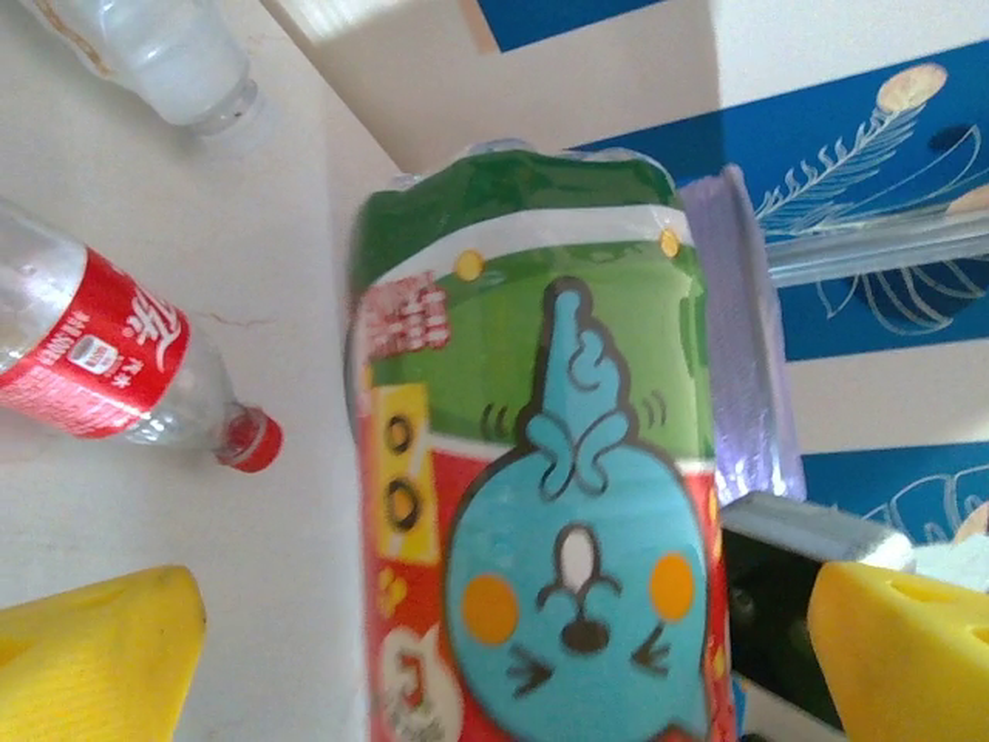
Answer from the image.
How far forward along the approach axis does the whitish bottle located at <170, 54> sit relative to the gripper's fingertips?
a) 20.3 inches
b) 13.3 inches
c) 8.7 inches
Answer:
c) 8.7 inches
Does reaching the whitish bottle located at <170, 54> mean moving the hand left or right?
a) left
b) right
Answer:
a) left
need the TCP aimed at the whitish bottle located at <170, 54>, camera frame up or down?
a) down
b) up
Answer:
b) up
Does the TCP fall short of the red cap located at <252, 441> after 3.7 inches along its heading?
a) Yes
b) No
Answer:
a) Yes
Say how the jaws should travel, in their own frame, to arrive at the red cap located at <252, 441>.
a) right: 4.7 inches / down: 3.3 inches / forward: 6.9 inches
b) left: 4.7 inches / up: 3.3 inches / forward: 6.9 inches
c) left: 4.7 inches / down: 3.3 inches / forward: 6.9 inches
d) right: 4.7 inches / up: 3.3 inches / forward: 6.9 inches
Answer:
c) left: 4.7 inches / down: 3.3 inches / forward: 6.9 inches
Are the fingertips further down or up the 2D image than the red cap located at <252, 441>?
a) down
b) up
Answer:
a) down
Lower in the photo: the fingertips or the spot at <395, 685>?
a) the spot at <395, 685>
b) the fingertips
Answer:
a) the spot at <395, 685>
